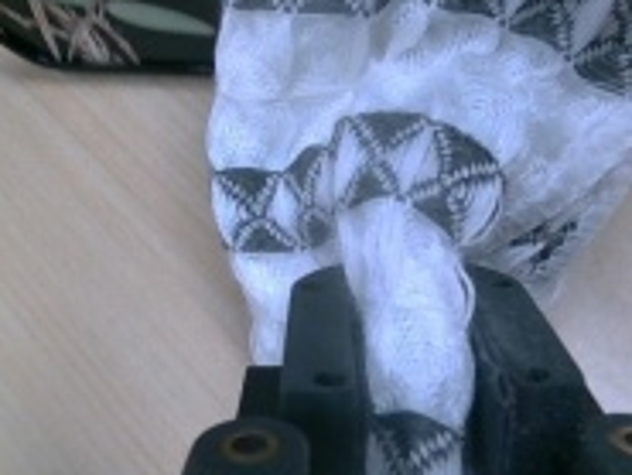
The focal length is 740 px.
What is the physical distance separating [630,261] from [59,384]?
0.353ft

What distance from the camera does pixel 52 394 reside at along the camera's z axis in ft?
0.448

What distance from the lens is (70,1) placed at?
0.143 m

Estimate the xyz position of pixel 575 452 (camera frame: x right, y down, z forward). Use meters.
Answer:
(0.027, 0.022, 0.074)

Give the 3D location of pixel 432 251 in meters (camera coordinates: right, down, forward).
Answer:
(0.015, 0.002, 0.092)

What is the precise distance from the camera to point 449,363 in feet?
0.273

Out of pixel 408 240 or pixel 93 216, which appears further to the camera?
pixel 93 216

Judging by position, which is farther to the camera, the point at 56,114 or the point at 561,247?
the point at 56,114

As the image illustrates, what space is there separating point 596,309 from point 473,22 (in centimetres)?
6.0

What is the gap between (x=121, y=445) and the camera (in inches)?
5.17

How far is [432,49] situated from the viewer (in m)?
0.101

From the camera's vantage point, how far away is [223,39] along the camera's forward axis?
11.4cm

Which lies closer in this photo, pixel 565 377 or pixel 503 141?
pixel 565 377

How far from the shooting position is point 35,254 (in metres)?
0.149

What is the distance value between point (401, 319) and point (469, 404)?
0.013 meters

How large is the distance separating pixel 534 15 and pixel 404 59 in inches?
0.69

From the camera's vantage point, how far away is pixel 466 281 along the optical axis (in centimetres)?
9.2
